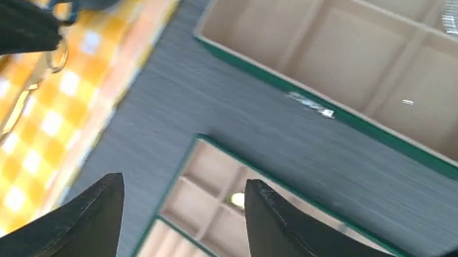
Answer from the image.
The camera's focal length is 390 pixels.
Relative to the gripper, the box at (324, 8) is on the right.
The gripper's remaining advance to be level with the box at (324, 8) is 216 millimetres.
